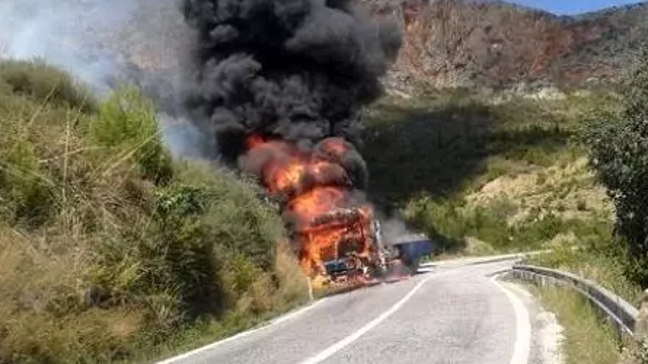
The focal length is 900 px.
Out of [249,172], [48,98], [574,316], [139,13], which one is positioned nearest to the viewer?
[574,316]

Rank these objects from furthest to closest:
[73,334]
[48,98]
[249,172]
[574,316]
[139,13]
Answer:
1. [139,13]
2. [249,172]
3. [48,98]
4. [574,316]
5. [73,334]

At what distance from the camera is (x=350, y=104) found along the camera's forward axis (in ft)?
124

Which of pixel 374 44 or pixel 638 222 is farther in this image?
pixel 374 44

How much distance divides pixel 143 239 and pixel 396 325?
3.93 meters

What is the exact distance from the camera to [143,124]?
51.9ft

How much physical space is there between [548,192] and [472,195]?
853 centimetres

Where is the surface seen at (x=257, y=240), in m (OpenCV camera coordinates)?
(-1.48, 1.31, 20.07)

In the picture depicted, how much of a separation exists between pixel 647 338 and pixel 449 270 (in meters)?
32.2

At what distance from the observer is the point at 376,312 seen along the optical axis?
1604cm

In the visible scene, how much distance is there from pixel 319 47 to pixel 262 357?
2632cm

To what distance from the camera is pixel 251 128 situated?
36238mm

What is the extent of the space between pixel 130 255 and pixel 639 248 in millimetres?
7724

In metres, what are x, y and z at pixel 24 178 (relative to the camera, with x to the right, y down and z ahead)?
(-3.94, -0.05, 12.01)

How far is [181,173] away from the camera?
57.9ft

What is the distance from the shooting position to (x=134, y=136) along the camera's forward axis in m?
15.6

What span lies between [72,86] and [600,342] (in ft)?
46.4

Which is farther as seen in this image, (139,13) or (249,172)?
(139,13)

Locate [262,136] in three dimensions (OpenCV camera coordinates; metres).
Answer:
(-2.47, -1.85, 36.60)

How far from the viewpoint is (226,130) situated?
36.1m

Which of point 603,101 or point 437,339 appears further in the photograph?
point 603,101

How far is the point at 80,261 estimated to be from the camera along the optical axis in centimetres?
1174

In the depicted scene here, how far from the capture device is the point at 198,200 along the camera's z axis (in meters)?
16.1
